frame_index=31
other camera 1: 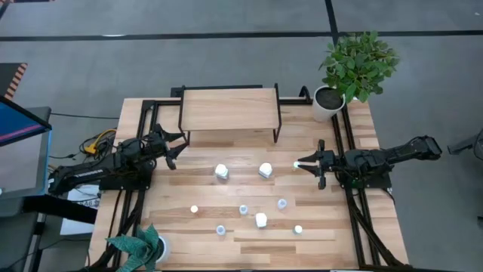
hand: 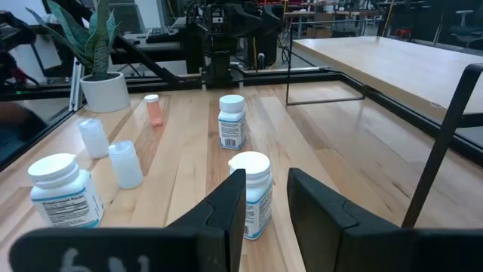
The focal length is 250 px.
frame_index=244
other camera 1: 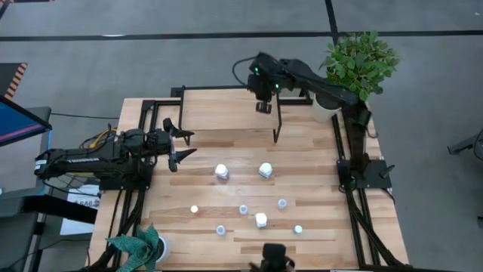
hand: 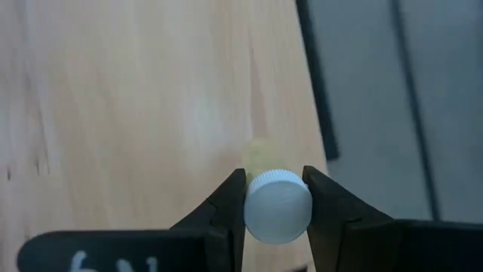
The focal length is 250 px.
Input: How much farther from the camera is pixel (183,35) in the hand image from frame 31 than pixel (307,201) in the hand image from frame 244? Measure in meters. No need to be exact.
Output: 1.21m
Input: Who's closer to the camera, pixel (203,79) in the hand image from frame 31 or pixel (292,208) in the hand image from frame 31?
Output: pixel (292,208) in the hand image from frame 31
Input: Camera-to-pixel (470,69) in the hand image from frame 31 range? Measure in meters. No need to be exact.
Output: about 0.17m
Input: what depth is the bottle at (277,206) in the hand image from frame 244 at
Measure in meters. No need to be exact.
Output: about 0.09m
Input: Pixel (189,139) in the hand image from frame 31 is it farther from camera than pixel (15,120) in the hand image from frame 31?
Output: no
